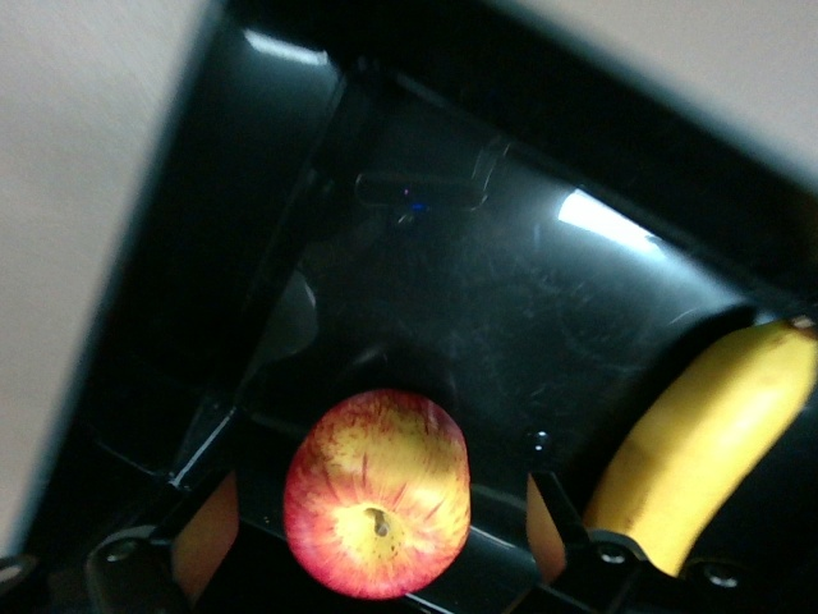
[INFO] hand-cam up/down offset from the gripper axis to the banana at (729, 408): up by 2.3 centimetres
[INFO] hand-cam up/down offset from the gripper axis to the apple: up by 0.3 centimetres
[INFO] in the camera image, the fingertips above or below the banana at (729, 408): below
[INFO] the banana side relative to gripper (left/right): right
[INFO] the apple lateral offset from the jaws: left by 0.2 centimetres
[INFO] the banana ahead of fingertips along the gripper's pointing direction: 2.6 centimetres
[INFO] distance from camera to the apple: 16.6 centimetres
